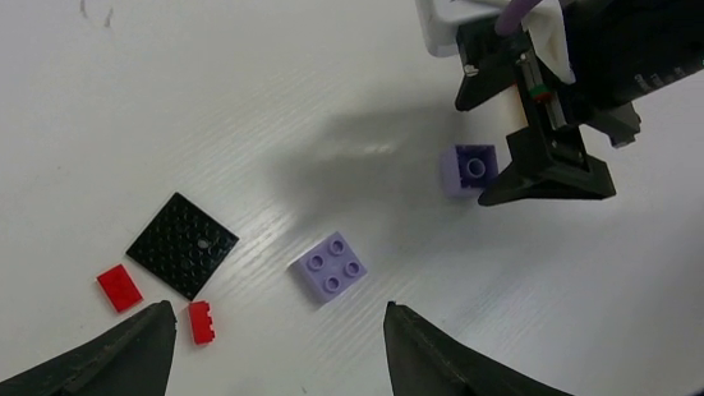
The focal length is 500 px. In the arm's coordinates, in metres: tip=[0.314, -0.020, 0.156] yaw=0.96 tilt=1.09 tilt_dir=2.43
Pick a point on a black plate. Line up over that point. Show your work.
Black plate: pixel (183, 243)
Where the gripper would land: (240, 340)
Offset right in the picture ≈ -0.035 m
Offset up in the picture ≈ 0.056 m
Picture right, in the arm's axes = (cos(yaw), sin(yaw)) = (cos(0.96), sin(0.96)) = (0.574, 0.819)
Picture up, in the arm's axes = (-sin(yaw), cos(yaw)) = (-0.819, 0.574)
Move = offset right * picture right + offset up * picture up = -0.035 * (0.574, 0.819) + 0.056 * (-0.819, 0.574) = (-0.066, 0.003) m
Target = tip + move = (0.314, -0.020) + (-0.066, 0.003) = (0.248, -0.017) m
Length of the move = sqrt((-0.066)^2 + 0.003^2) = 0.066 m
Lined up before moving (within 0.02 m)? 0.066 >= 0.02, so no
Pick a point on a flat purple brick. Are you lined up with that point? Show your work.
Flat purple brick: pixel (332, 267)
Where the gripper would land: (240, 340)
Offset right in the picture ≈ 0.053 m
Offset up in the picture ≈ 0.042 m
Picture right, in the arm's axes = (cos(yaw), sin(yaw)) = (cos(0.96), sin(0.96)) = (0.574, 0.819)
Picture up, in the arm's axes = (-sin(yaw), cos(yaw)) = (-0.819, 0.574)
Move = offset right * picture right + offset up * picture up = 0.053 * (0.574, 0.819) + 0.042 * (-0.819, 0.574) = (-0.004, 0.068) m
Target = tip + move = (0.314, -0.020) + (-0.004, 0.068) = (0.310, 0.048) m
Length of the move = sqrt((-0.004)^2 + 0.068^2) = 0.068 m
Lined up (within 0.02 m)? 0.068 >= 0.02, so no
